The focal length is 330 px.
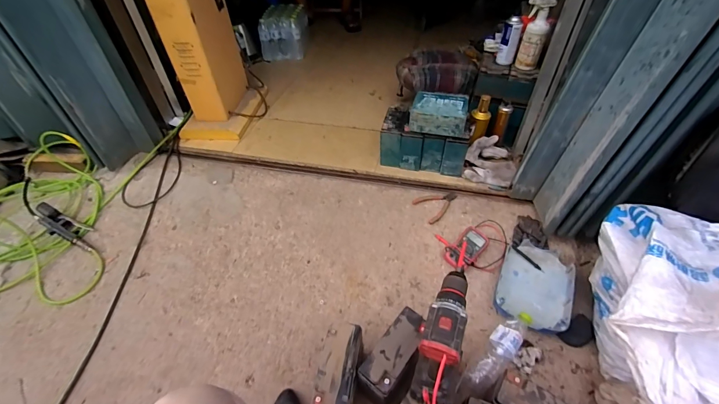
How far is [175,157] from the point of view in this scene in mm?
1329

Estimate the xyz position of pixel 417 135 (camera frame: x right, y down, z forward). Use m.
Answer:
(0.200, -0.230, 1.125)

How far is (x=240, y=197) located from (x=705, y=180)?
49.74 inches

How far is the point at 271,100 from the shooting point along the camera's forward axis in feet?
5.44

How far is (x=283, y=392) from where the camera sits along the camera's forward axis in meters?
0.77

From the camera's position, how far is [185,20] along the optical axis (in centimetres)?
114.4

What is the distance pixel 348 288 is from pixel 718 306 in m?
0.75

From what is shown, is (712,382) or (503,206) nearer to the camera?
(712,382)

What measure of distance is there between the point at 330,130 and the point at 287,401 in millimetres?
1038

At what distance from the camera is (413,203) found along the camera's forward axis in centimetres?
112.4

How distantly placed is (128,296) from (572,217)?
1.32m

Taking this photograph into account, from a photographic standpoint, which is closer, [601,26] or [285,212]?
[601,26]

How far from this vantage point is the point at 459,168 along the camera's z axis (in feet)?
3.83

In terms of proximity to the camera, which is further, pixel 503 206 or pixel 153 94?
pixel 153 94

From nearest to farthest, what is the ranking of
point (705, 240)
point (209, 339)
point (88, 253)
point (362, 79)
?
point (705, 240) → point (209, 339) → point (88, 253) → point (362, 79)

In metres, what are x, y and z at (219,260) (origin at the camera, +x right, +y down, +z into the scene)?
(-0.448, 0.186, 1.041)

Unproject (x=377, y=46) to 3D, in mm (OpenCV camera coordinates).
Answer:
(123, -1042, 2185)

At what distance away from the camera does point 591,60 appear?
75.6cm

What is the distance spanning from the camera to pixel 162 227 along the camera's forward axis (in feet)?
3.70

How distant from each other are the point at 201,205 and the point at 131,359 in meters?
0.51

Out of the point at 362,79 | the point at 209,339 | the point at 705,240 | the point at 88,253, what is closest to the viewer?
the point at 705,240

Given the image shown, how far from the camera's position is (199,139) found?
1388 millimetres

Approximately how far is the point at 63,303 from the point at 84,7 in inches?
36.66
